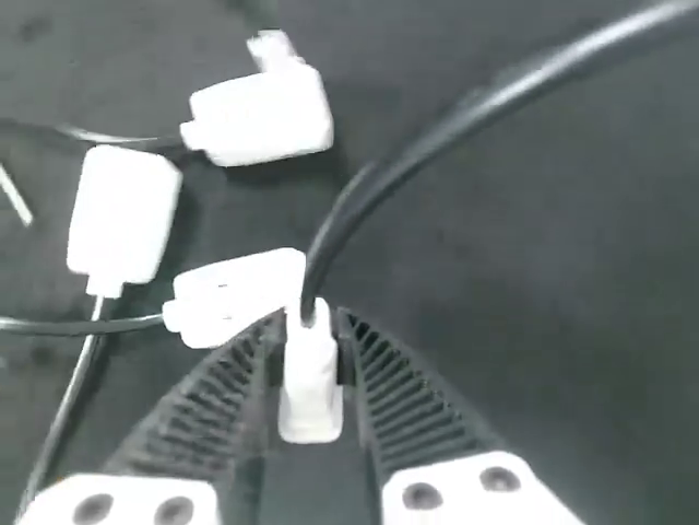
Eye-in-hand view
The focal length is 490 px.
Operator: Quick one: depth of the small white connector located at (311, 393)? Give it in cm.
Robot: The small white connector located at (311, 393) sits 11.9 centimeters from the camera.
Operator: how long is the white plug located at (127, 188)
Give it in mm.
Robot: Along its longest axis, the white plug located at (127, 188) measures 58 millimeters.
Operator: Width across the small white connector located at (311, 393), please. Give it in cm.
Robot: A gripper closing on the small white connector located at (311, 393) needs an opening of about 1.3 centimeters.
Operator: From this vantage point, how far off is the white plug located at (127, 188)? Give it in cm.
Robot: The distance between the lens and the white plug located at (127, 188) is 19.1 centimeters.
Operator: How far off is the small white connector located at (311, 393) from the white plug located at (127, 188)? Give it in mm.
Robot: The straight-line distance between the white plug located at (127, 188) and the small white connector located at (311, 393) is 122 millimeters.
